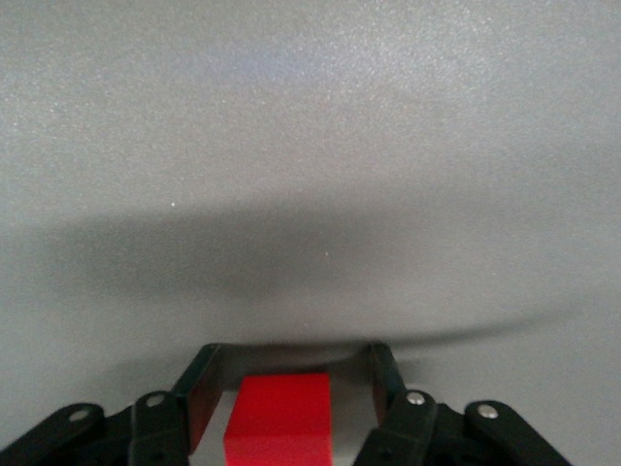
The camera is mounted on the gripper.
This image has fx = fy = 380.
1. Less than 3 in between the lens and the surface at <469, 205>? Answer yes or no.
No.
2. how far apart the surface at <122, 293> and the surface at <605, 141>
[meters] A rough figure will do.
~0.19 m.
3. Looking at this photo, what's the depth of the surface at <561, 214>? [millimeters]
~140 mm.
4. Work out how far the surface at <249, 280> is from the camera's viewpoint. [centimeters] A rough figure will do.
~14 cm.
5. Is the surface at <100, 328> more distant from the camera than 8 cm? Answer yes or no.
Yes.
